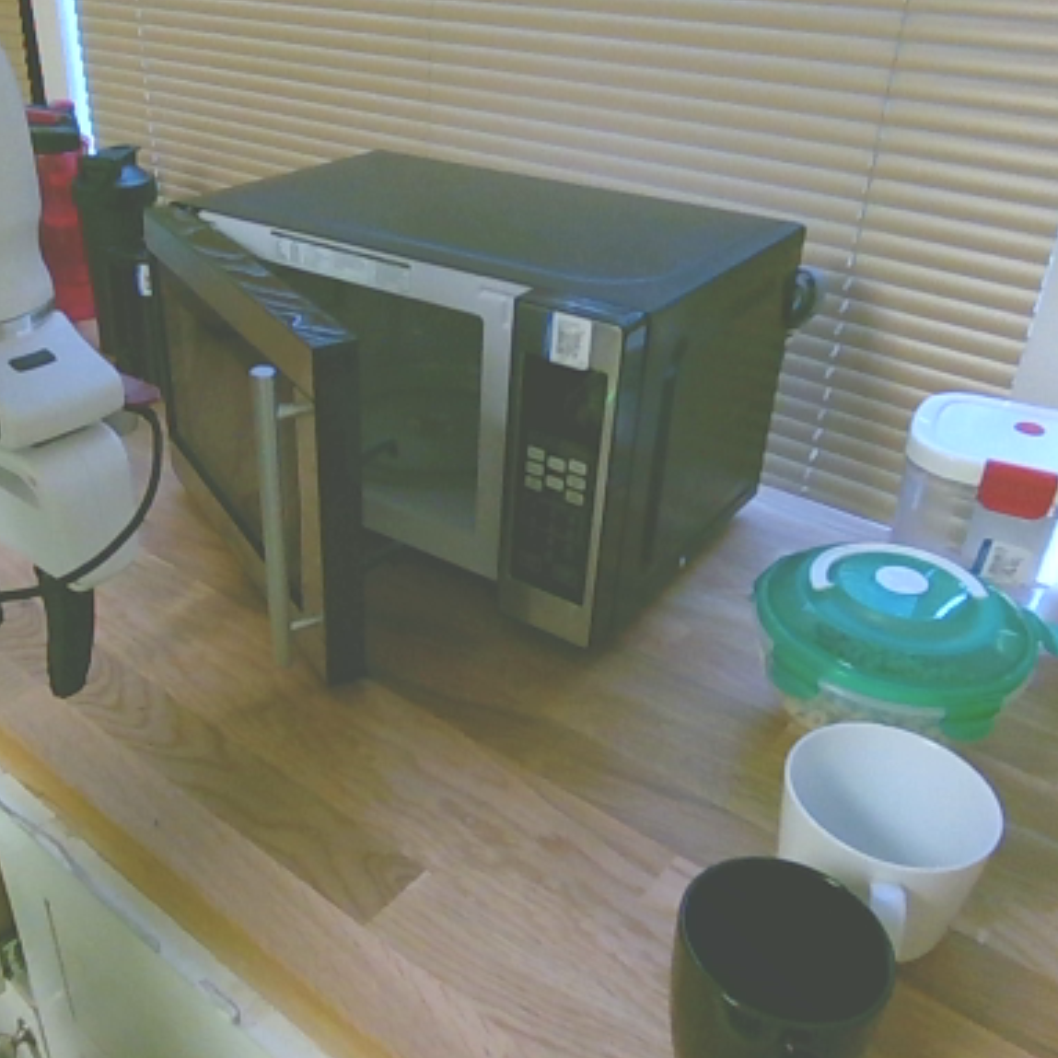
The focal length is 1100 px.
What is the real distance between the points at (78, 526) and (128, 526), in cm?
2.9
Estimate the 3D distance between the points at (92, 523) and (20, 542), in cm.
5.9
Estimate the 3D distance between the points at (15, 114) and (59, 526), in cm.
18.6
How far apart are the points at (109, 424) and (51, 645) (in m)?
0.140
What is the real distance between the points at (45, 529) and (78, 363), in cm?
8.2
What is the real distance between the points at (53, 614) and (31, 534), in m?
0.055
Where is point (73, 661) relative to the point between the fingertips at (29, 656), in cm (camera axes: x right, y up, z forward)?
3.8, 0.2, -4.1
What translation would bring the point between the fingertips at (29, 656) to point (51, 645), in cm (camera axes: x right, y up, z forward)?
3.0, 1.3, -5.3
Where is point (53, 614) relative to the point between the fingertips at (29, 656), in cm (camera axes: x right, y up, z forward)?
3.6, 3.1, -6.9
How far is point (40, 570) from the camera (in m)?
0.570
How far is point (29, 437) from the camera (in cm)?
49.3
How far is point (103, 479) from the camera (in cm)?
52.1
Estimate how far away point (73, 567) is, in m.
0.526
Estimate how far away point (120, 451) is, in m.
0.528
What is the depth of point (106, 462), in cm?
52.2
